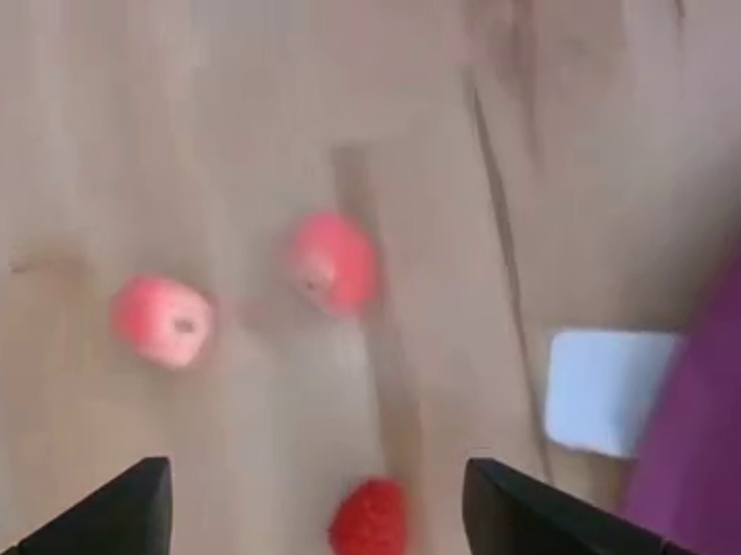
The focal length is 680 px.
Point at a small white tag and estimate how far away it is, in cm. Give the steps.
Position in the image: (608, 391)
Opposite edges: (601, 455), (614, 329)
Size in pixels = sqrt((614 - 601)^2 + (455 - 329)^2) = 127 px
Real size: about 3.5 cm
Distance = focal length * real size / size in pixels = 680 * 3.5 / 127 = 18.7 cm
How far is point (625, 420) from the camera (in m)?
0.181
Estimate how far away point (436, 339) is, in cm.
19.9
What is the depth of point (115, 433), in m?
0.230
